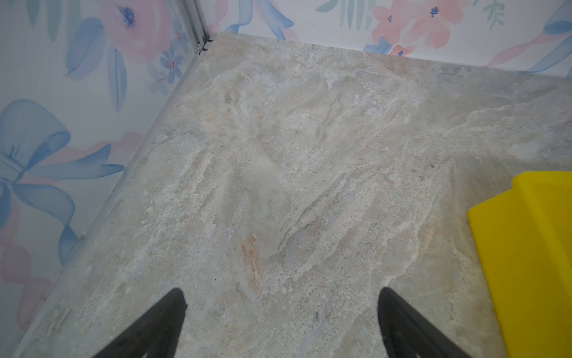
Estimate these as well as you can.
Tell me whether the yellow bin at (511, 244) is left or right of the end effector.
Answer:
right
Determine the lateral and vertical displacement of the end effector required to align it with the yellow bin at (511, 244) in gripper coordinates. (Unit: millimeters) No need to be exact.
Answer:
225 millimeters to the right / 49 millimeters down
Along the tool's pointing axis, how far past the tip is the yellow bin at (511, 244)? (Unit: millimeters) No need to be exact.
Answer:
roughly 84 millimeters
